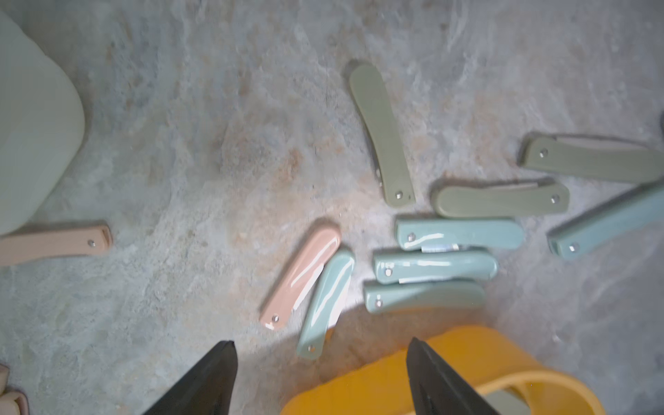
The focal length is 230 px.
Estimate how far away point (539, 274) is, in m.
0.191
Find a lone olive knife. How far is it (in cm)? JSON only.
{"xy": [380, 132], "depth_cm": 16.6}
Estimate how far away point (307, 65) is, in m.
0.159
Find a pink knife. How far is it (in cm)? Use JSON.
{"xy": [301, 276], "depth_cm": 18.0}
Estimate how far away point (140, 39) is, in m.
0.155
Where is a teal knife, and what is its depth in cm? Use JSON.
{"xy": [324, 301], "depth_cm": 18.6}
